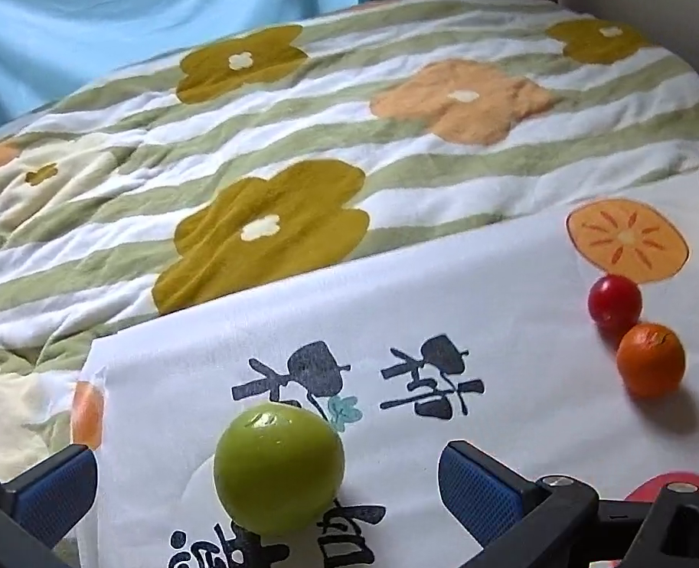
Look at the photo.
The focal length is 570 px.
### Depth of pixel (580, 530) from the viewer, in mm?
88 mm.

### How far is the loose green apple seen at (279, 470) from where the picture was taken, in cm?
21.2 cm.

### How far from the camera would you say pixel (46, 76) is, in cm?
129.9 cm.

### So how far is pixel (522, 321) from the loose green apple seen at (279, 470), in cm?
16.1 cm.

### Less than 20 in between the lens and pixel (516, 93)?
No.

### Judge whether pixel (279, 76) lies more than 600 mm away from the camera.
Yes.

